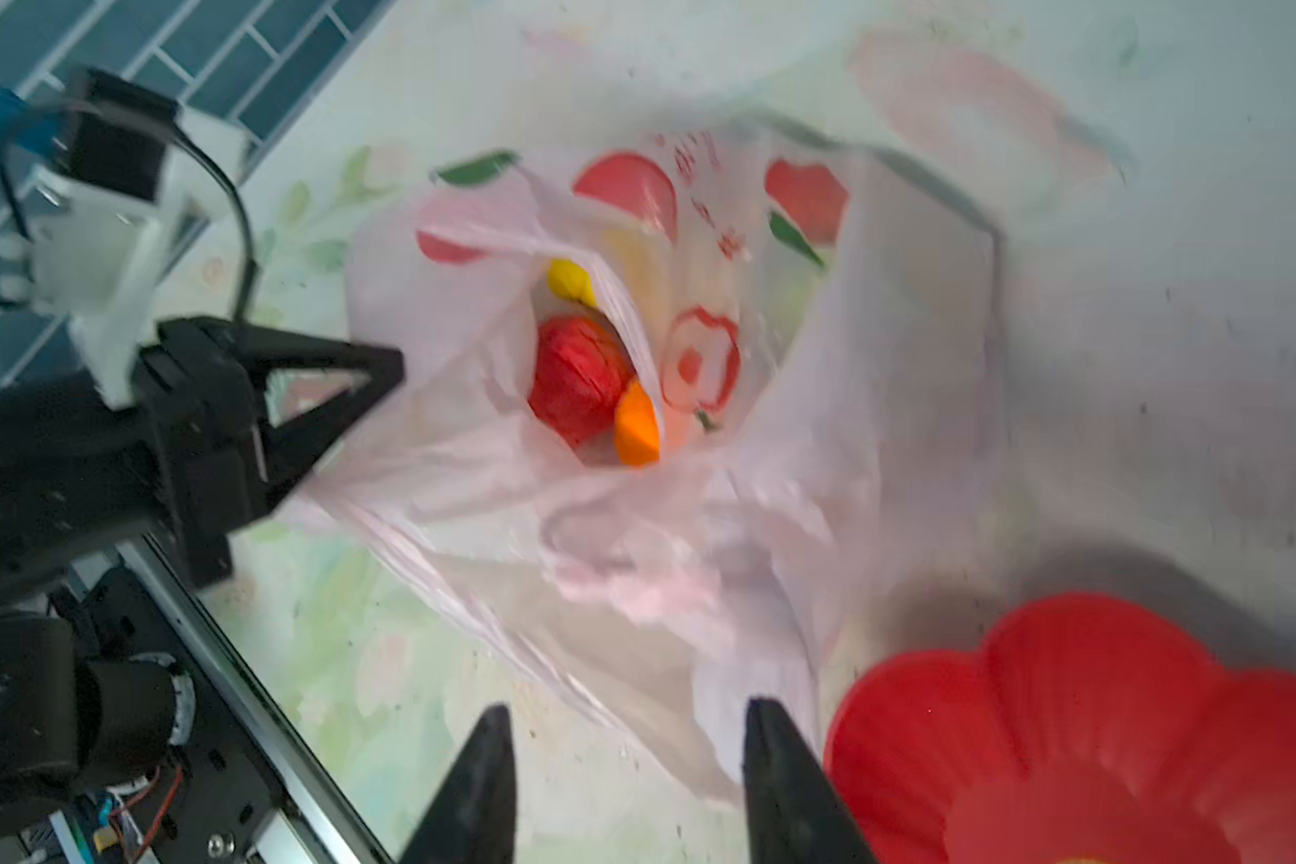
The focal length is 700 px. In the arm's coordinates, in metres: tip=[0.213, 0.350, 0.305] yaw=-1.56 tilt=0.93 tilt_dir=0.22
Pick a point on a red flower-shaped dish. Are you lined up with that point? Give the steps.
Red flower-shaped dish: at (1176, 764)
Where the gripper would land if lowered straight down: (775, 692)
Offset right in the picture ≈ 0.165 m
Offset up in the picture ≈ -0.026 m
Picture right, in the arm's axes = (cos(yaw), sin(yaw)) = (cos(-1.56), sin(-1.56)) = (0.011, -1.000)
Picture up, in the arm's axes = (-sin(yaw), cos(yaw)) = (1.000, 0.011)
Move = offset right × picture right + offset up × picture up = 0.165 × (0.011, -1.000) + (-0.026) × (1.000, 0.011) = (-0.024, -0.165) m
New position = tip + move = (0.213, 0.350) + (-0.024, -0.165) = (0.189, 0.185) m
Length of the move = √((-0.024)² + (-0.165)²) = 0.167 m
Lined up (within 0.02 m)? 0.167 ≥ 0.02, so no
